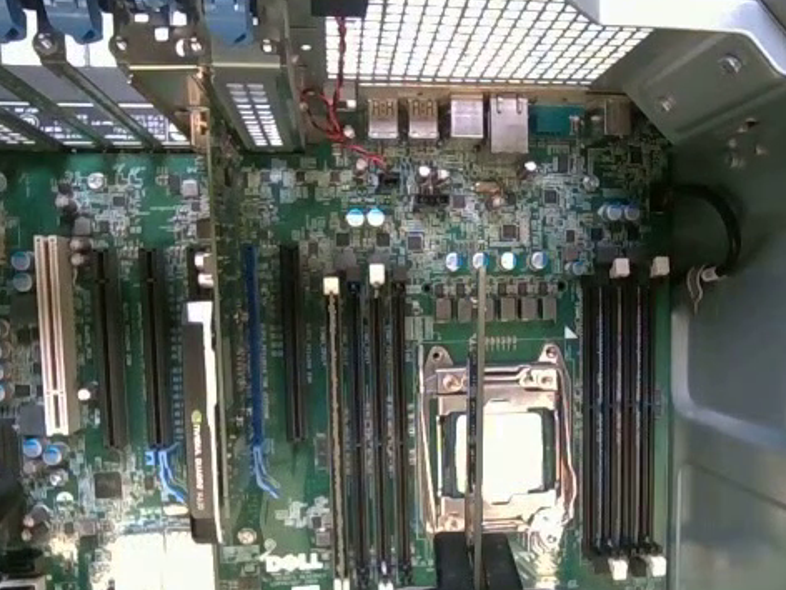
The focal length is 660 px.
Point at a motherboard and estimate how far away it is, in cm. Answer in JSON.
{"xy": [232, 345], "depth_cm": 25.3}
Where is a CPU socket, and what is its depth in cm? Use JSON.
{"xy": [528, 474], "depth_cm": 32.0}
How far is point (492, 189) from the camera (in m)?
0.31
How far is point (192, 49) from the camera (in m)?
0.19
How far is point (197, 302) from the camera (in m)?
0.24
